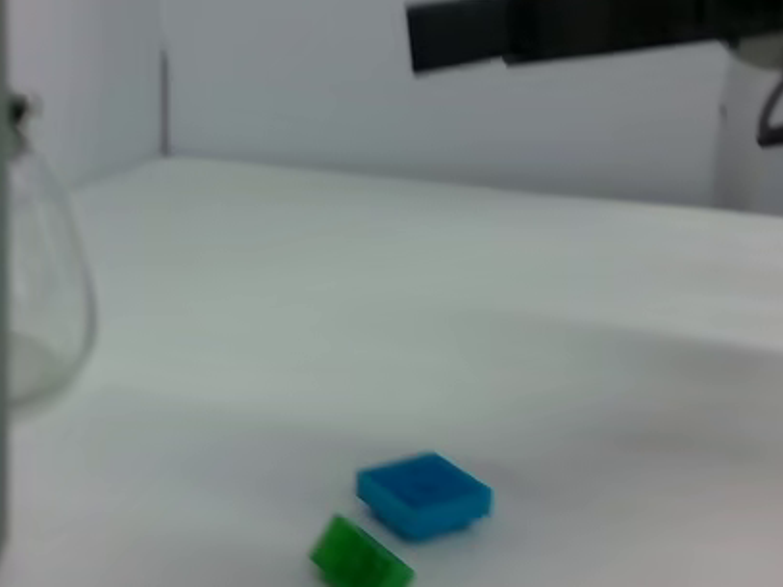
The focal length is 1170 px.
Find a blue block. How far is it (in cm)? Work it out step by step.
Location: (422, 497)
Endpoints: (374, 510), (480, 482)
Size in pixels = √((480 − 374)² + (510 − 482)²) = 110 px
Actual size ≈ 3.6 cm
Depth = focal length × actual size / size in pixels = 1170 × 3.6 / 110 = 38.3 cm
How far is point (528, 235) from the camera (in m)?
0.70
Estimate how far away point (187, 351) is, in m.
0.52
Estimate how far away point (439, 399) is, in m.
0.47
